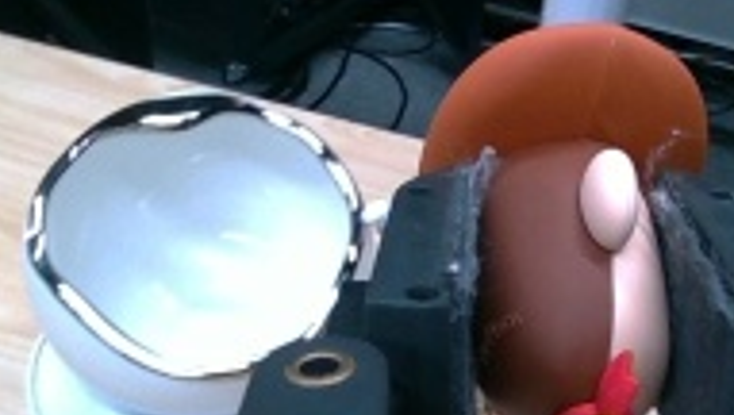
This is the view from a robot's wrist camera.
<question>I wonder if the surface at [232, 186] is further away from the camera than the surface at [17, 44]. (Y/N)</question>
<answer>N</answer>
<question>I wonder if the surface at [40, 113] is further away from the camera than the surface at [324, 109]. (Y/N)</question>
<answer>N</answer>
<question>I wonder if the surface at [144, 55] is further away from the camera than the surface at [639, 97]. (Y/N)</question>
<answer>Y</answer>
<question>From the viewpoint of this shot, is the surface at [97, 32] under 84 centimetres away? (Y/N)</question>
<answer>N</answer>
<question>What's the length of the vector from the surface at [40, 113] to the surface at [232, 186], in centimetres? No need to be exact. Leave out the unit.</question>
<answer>25</answer>
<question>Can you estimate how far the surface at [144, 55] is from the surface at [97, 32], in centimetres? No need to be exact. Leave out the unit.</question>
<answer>11</answer>
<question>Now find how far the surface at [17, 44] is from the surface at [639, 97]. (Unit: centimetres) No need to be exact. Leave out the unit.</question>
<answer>65</answer>
